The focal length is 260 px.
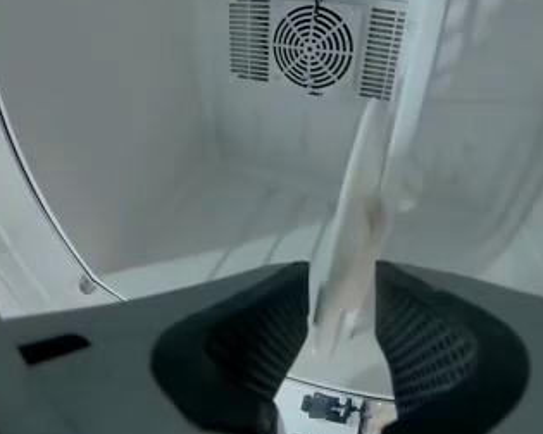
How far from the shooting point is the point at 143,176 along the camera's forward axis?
10.30 inches

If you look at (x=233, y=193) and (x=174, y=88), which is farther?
(x=233, y=193)

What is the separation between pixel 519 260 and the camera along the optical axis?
200 millimetres

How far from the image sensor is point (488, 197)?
235 millimetres

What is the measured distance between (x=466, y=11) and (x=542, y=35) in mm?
78

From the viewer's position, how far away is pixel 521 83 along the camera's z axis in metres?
0.14

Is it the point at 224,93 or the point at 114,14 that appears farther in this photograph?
the point at 224,93

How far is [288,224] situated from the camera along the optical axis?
286mm

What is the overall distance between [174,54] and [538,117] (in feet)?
1.24

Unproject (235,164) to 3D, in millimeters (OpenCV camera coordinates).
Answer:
(-49, -68, 348)

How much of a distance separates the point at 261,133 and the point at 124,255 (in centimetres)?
19.5

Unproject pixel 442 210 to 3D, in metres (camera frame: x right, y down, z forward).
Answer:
(0.201, 0.002, 0.272)

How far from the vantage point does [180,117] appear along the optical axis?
279mm

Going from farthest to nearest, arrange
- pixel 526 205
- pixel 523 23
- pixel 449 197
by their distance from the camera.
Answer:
pixel 449 197
pixel 526 205
pixel 523 23

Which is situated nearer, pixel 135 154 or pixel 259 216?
pixel 135 154

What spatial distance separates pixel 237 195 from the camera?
31.9 centimetres

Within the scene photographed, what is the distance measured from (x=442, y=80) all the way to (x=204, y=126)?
0.28 metres

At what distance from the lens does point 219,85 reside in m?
0.28

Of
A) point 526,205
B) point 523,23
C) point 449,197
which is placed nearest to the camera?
point 523,23

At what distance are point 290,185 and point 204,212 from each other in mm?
106

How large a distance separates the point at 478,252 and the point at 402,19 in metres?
0.26

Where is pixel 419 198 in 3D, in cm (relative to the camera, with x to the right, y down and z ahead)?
(17.4, -1.4, 27.8)

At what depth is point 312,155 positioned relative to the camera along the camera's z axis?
29.2 cm
